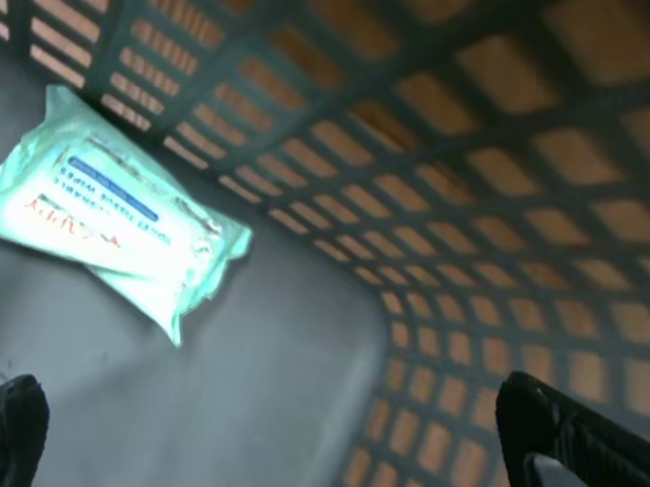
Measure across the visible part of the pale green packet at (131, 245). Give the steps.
Physical size ≈ 11.4 cm
Edges: (10, 152), (202, 300)
Size in the image = √((202 - 10)² + (300 - 152)²) = 242 px
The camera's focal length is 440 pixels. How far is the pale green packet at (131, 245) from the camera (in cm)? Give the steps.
Distance from the camera = focal length · physical size / size in the image = 440 · 11.4 / 242 = 20.7 cm
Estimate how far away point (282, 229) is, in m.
0.28
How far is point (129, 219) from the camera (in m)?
0.21
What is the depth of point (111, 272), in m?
0.21
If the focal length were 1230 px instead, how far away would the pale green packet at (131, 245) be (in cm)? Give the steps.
Distance from the camera = focal length · physical size / size in the image = 1230 · 11.4 / 242 = 57.9 cm
